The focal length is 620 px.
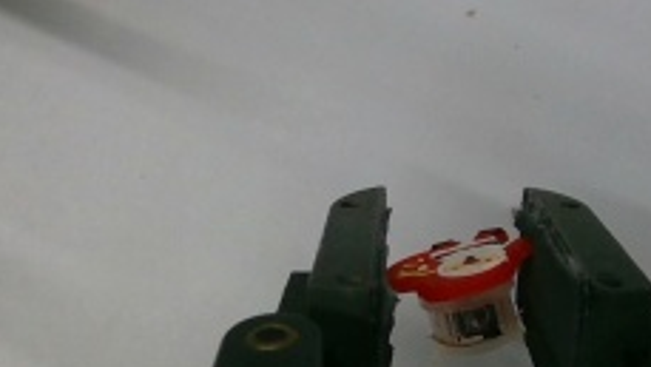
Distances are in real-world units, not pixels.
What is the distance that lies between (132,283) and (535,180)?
9.6 centimetres

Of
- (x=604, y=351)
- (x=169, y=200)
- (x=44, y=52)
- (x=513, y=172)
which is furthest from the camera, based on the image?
(x=44, y=52)

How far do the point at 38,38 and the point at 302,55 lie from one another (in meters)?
0.075

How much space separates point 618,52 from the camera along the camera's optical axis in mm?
132

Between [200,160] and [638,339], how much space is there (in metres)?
0.112

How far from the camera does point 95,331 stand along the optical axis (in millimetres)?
150

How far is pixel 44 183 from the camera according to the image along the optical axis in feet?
0.541

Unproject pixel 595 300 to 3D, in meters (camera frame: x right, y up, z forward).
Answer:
(0.031, -0.013, 0.066)

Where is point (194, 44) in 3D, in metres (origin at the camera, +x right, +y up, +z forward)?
(-0.032, 0.035, 0.163)

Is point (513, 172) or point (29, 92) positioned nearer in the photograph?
point (513, 172)

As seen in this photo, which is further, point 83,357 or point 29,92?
point 29,92

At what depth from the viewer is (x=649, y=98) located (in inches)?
5.04

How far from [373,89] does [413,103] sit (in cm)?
1.0

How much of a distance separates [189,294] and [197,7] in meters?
0.074

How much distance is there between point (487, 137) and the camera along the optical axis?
0.136 metres

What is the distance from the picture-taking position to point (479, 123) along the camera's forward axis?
0.137m

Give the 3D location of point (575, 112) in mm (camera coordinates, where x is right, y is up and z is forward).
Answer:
(56, 16, 132)

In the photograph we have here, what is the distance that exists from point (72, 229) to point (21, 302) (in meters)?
0.021

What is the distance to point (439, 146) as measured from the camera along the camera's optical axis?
139 mm

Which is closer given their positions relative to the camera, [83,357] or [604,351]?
[604,351]

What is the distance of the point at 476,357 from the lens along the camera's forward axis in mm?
114

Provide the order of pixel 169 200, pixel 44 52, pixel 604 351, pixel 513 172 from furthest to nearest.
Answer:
pixel 44 52 → pixel 169 200 → pixel 513 172 → pixel 604 351

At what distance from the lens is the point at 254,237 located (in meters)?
0.145
